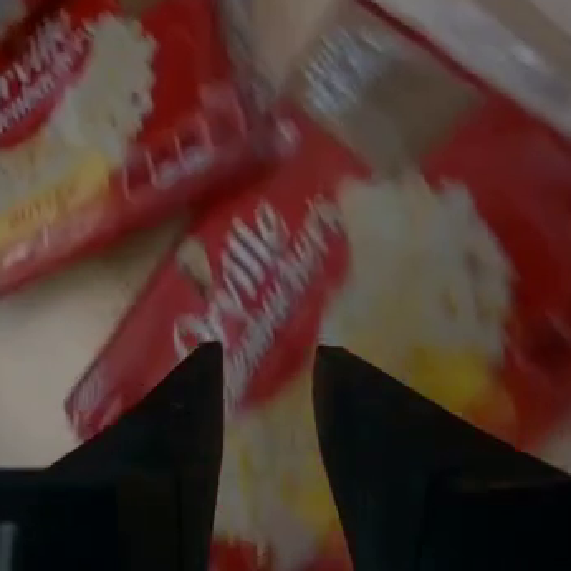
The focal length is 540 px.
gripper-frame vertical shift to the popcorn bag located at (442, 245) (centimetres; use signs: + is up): 2.1
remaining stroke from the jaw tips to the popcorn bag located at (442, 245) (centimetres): 2.1
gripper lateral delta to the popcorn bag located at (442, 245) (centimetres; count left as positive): -3.9
